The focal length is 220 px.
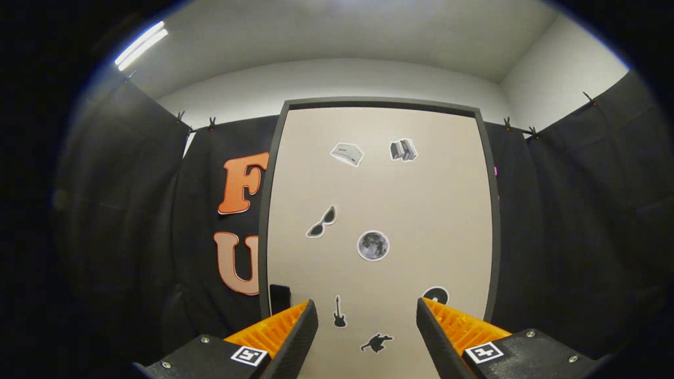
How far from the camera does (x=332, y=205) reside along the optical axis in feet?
1.02

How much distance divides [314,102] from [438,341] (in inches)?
16.66

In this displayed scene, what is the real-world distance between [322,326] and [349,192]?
235 mm

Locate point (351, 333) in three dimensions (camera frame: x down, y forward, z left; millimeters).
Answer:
(237, 247, -13)

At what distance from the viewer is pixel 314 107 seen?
37.6 cm

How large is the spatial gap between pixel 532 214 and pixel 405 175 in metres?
0.88

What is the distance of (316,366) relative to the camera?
23.3 cm

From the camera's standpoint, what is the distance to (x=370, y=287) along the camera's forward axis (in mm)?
266

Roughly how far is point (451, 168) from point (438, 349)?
0.30m

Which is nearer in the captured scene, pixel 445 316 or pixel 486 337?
pixel 486 337

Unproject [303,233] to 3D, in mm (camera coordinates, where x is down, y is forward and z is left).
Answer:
(72, 303, 49)

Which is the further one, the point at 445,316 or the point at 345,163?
the point at 345,163

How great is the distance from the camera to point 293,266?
290 millimetres

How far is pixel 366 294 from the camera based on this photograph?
26.3cm

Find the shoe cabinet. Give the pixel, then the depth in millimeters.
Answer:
(378, 256), 279 millimeters

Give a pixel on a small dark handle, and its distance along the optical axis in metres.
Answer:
(279,298), 0.273 metres

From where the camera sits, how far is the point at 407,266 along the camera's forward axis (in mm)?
269

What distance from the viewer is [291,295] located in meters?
0.28

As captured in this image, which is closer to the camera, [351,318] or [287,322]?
[287,322]
